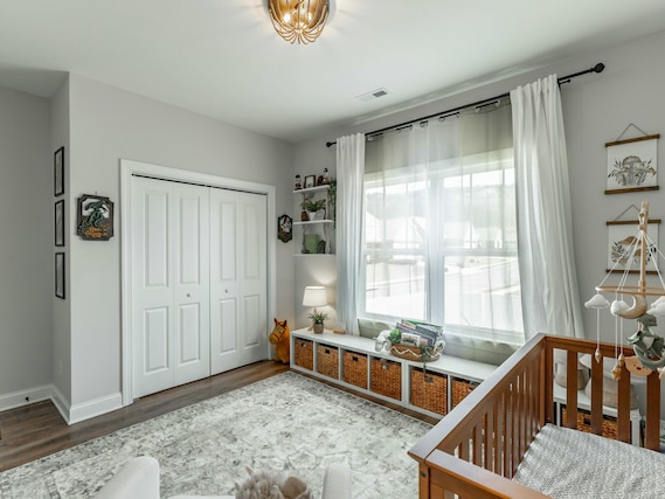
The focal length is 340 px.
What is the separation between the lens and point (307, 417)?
2715mm

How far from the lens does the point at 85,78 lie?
2678 mm

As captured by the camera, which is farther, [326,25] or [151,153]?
[151,153]

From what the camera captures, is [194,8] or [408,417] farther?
[408,417]

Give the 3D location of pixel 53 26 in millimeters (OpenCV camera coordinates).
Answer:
(-1700, -1357, 2055)

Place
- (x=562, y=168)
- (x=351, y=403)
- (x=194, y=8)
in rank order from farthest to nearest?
(x=351, y=403)
(x=562, y=168)
(x=194, y=8)

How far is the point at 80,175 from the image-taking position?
2664 millimetres

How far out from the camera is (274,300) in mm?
4188

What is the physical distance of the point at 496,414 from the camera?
4.65ft

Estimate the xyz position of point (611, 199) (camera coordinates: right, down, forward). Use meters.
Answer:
(1.85, -0.33, 2.33)

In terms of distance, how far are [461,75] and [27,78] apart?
136 inches

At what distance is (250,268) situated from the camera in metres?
3.99

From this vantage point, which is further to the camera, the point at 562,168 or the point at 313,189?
the point at 313,189

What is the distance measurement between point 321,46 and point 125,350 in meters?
2.86

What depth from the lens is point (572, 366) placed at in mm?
1917

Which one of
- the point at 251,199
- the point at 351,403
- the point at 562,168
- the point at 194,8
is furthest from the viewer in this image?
the point at 251,199

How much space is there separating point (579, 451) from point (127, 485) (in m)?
1.81

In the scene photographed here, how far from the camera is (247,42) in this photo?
2249mm

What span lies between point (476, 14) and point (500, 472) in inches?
92.6

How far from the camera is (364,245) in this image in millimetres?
3547

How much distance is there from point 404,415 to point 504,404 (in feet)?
4.78

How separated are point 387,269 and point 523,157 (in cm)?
150

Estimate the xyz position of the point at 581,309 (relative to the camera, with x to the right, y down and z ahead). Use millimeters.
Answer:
(1714, 411, 2415)
